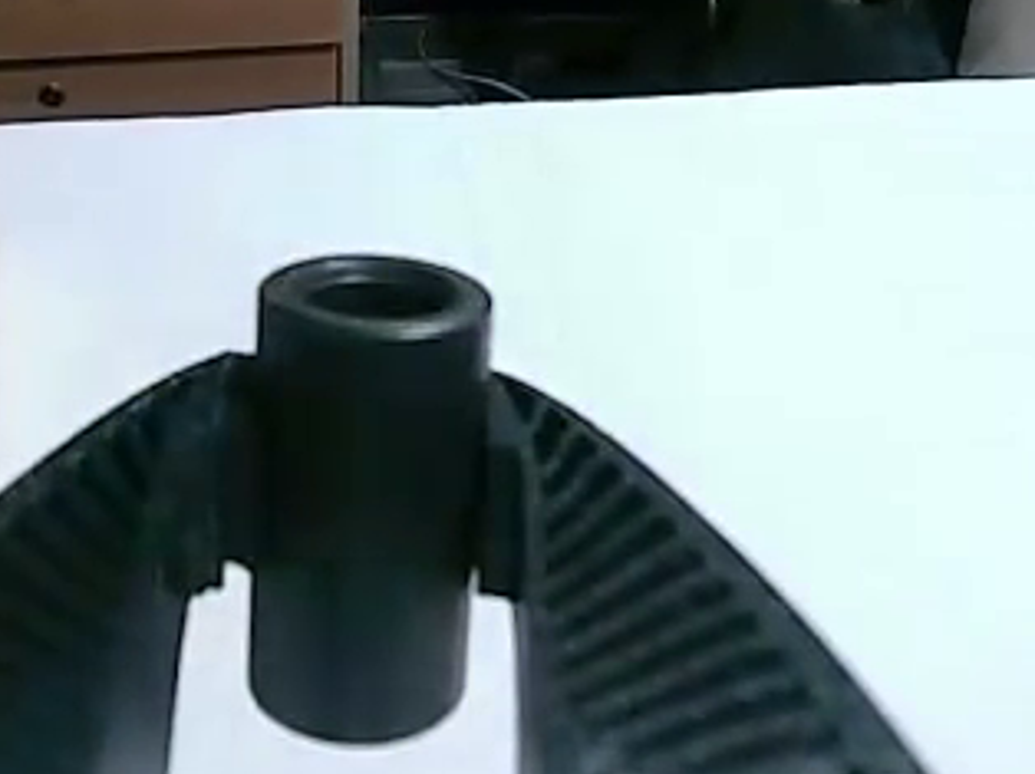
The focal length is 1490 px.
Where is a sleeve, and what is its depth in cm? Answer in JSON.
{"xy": [370, 390], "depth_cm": 12.1}
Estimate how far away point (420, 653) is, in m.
0.130
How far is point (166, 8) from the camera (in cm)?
101.0
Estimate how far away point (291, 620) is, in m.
0.130
